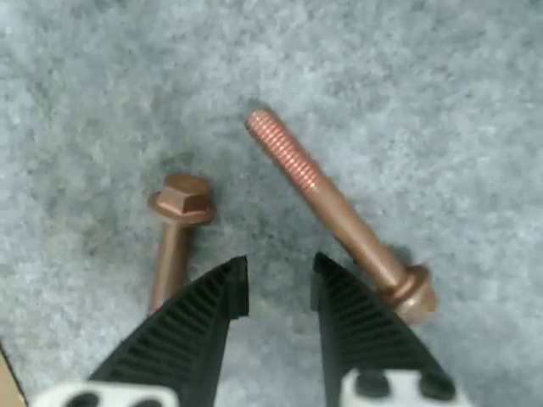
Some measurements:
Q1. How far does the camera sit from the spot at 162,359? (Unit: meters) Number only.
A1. 0.084

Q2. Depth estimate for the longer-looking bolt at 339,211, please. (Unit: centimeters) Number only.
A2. 13.2

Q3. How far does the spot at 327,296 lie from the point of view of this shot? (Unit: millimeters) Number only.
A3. 107

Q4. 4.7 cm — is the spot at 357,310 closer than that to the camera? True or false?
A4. False.

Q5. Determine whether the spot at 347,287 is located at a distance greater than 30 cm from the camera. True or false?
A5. False.

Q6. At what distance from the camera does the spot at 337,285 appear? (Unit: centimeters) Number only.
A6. 11.1

